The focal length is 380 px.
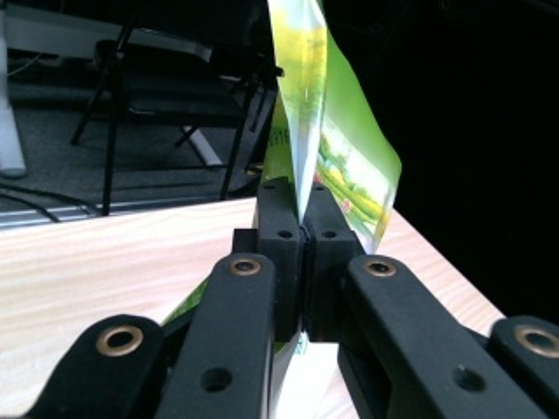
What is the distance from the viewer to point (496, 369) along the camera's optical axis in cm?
5.3

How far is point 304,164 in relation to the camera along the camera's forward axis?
3.91 inches

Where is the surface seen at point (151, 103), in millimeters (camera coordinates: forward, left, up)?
(1028, 353, 291)

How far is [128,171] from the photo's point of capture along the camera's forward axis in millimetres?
1381

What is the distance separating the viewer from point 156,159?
1.502 metres

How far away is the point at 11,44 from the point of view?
4.188 feet

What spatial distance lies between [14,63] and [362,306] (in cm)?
199.4

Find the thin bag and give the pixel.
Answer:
[327,131]

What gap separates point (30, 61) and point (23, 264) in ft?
5.586

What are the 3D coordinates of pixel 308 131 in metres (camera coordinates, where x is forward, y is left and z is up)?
(0.100, -0.007, 0.020)

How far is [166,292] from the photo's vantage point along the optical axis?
0.352 metres

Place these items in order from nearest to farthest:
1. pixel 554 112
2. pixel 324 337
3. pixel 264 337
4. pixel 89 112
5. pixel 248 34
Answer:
pixel 264 337 → pixel 324 337 → pixel 554 112 → pixel 248 34 → pixel 89 112

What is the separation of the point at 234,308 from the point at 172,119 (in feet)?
3.577

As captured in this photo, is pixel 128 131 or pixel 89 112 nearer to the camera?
pixel 89 112

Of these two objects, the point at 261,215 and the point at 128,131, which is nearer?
the point at 261,215

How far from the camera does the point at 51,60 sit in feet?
5.507

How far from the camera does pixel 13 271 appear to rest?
1.000 ft

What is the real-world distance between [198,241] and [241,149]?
55.85 inches
